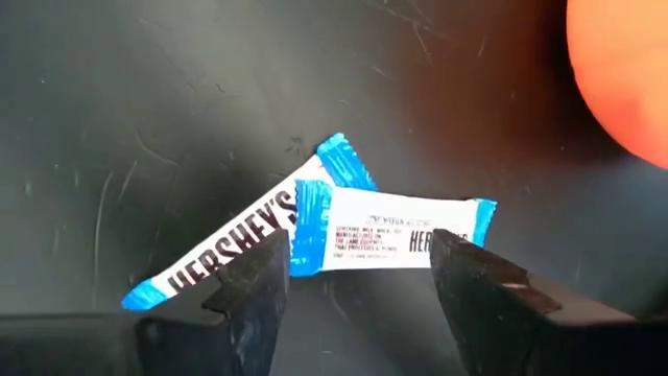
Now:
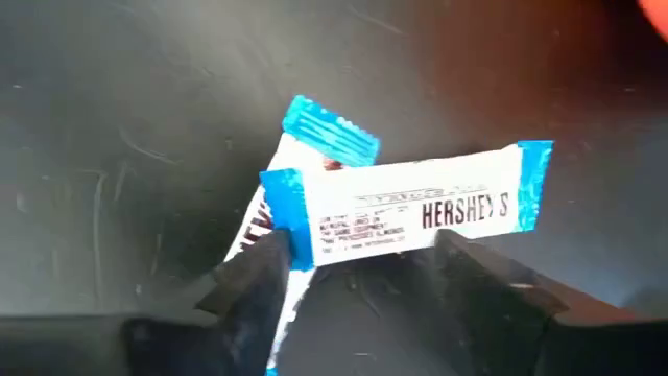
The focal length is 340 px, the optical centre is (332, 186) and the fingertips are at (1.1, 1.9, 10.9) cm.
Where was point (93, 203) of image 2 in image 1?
[100, 196]
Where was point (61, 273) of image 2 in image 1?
[62, 259]
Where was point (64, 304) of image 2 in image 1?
[61, 291]
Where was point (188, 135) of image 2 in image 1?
[196, 142]
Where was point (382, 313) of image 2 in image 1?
[349, 319]
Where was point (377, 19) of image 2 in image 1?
[372, 65]
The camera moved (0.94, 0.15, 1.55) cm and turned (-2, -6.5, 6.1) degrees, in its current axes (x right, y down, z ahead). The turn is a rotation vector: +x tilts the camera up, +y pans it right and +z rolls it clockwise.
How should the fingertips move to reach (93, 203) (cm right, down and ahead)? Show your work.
In image 1: (100, 196)
Lens distortion: small
Corrected for the turn = (100, 196) rotated by (2, 6.5, -6.1) degrees = (154, 205)
Parallax in x = 154 - 93 = 61 px
Pixels from centre = 154 - 332 = -178 px
Depth = (focal length * move right - pixels from centre * move ahead) / parallax = (340 * 0.94 - (-178) * 1.55) / 61 = (319.6 - (-275.9)) / 61 = 595.5 / 61 = 9.8 cm
Right of the camera = (x - centre x) * depth / focal length = (93 - 332) * 9.8 / 340 = -6.9 cm
Down from the camera = (y - centre y) * depth / focal length = (203 - 186) * 9.8 / 340 = 0.5 cm
From the fingertips = (right, down, depth) - fingertips = (-6.9, 0.5, 9.8) - (1.1, 1.9, 10.9) = (-8.0, -1.4, -1.1) cm
Between the fingers? no
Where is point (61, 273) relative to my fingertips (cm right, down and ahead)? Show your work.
In image 1: (62, 259)
Lens distortion: small
Corrected for the turn = (62, 259) rotated by (2, 6.5, -6.1) degrees = (129, 266)
Parallax in x = 129 - 61 = 68 px
Pixels from centre = 129 - 332 = -203 px
Depth = (focal length * move right - pixels from centre * move ahead) / parallax = (340 * 0.94 - (-203) * 1.55) / 68 = (319.6 - (-314.65)) / 68 = 634.25 / 68 = 9.3 cm
Right of the camera ~ -7.6 cm
Down from the camera ~ 2.4 cm
From the fingertips = (right, down, depth) - fingertips = (-7.6, 2.4, 9.3) - (1.1, 1.9, 10.9) = (-8.7, 0.5, -1.6) cm
Between the fingers? no
